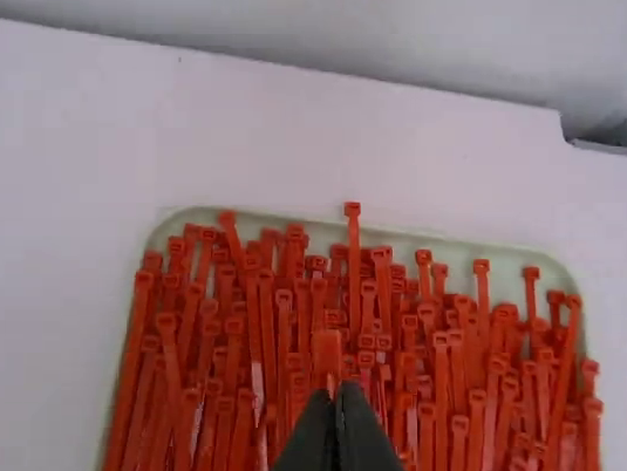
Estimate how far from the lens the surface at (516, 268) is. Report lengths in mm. 283 millimeters.
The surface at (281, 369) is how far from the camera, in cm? 23.4 centimeters.
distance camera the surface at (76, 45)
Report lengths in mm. Roughly 304 millimeters from the viewpoint.
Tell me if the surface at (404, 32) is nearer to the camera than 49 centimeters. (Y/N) Y.
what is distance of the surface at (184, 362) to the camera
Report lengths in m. 0.231 meters from the camera.
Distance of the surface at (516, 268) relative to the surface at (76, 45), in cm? Around 31.7 centimeters, point to point.
